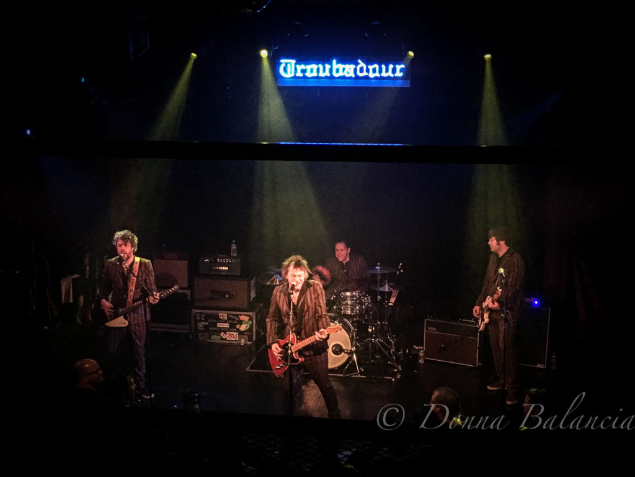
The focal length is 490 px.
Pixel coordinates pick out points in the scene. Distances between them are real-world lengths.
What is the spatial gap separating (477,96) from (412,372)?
15.1 ft

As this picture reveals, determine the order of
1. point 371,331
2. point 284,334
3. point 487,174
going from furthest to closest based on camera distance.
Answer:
point 487,174 → point 371,331 → point 284,334

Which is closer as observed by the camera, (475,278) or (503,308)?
(503,308)

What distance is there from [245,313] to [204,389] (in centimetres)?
177

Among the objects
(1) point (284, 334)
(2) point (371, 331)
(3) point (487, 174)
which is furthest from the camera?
(3) point (487, 174)

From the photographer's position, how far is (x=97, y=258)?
822 cm

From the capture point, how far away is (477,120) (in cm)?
822

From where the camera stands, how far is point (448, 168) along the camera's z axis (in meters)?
8.52

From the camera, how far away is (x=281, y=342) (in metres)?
4.98

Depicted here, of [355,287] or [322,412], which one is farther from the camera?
[355,287]

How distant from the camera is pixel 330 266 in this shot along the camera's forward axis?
7996 millimetres

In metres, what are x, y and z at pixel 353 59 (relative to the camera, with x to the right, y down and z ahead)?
(0.56, -2.78, 7.66)

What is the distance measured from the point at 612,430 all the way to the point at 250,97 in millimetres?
8390

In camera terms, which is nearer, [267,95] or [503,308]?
[503,308]

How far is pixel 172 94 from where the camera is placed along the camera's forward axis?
8.64 meters

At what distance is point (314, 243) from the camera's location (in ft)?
30.1

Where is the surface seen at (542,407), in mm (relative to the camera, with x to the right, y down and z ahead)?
(1704, 1281, 3740)

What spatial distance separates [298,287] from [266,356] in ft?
9.15

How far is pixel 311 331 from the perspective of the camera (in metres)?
4.87

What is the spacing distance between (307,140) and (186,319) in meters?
3.67

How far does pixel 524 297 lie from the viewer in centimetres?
753

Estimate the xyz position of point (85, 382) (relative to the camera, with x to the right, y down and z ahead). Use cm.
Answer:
(-188, 117, 399)

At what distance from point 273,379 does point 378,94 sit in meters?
4.94
